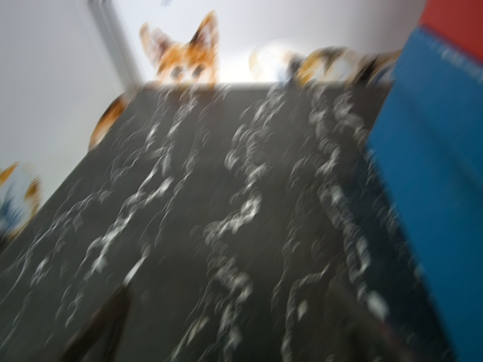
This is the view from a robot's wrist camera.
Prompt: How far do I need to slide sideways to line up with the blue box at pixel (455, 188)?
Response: 0.146m right.

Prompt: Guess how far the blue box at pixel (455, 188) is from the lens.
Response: 0.132m from the camera.

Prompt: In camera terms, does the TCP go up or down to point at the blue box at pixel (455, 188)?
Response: It's up.

